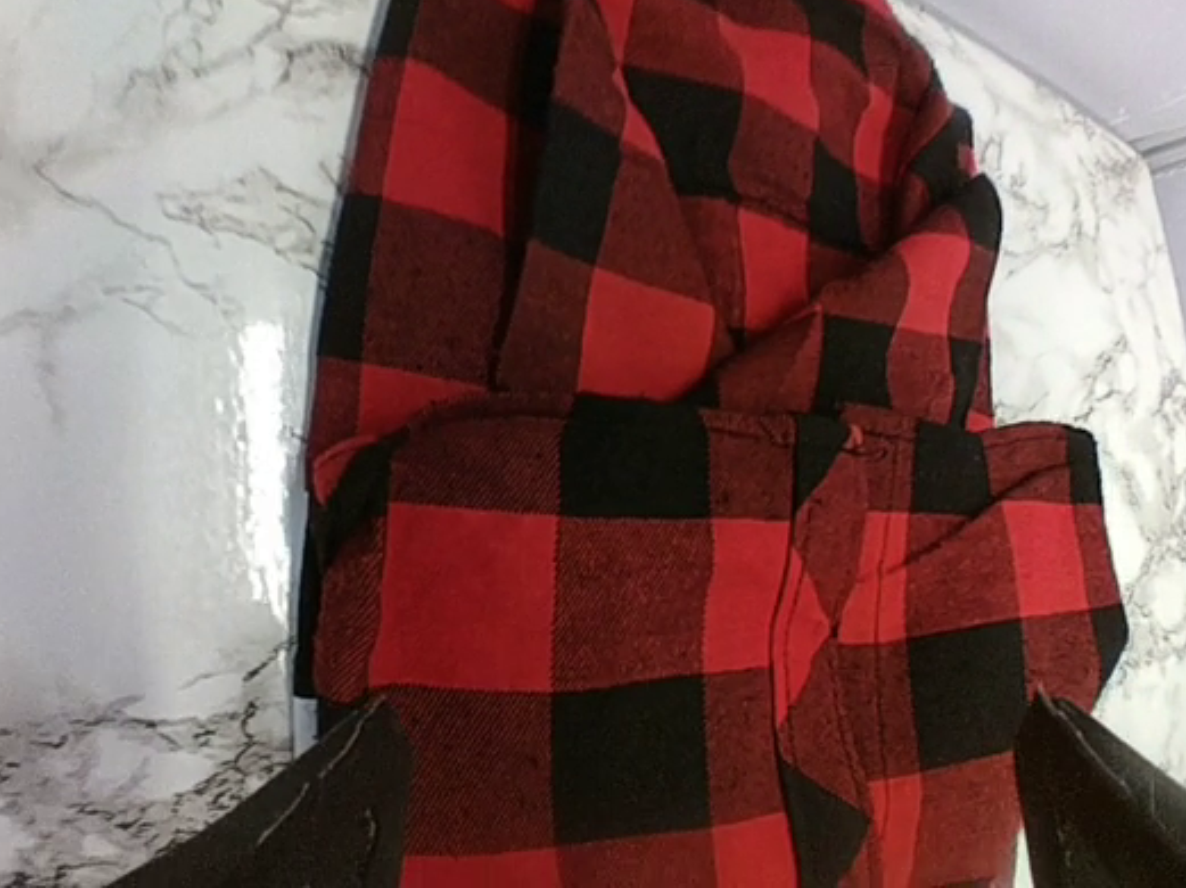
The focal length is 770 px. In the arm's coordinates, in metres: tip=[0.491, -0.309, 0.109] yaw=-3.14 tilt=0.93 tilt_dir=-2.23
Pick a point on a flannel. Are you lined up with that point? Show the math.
Flannel: at (704, 586)
Going straight down, the gripper lands at: (498, 684)
Gap right in the picture: about 0.049 m
Gap up in the picture: about 0.021 m
Picture right, in the arm's axes = (cos(yaw), sin(yaw)) = (cos(-3.14), sin(-3.14)) = (-1.000, -0.002)
Picture up, in the arm's axes = (-sin(yaw), cos(yaw)) = (0.002, -1.000)
Move = gap right * picture right + gap up * picture up = 0.049 * (-1.000, -0.002) + 0.021 * (0.002, -1.000) = (-0.049, -0.021) m
Target = tip + move = (0.491, -0.309) + (-0.049, -0.021) = (0.442, -0.330) m
Distance to move = sqrt((-0.049)^2 + (-0.021)^2) = 0.053 m
Lined up (within 0.02 m)? 0.053 >= 0.02, so no
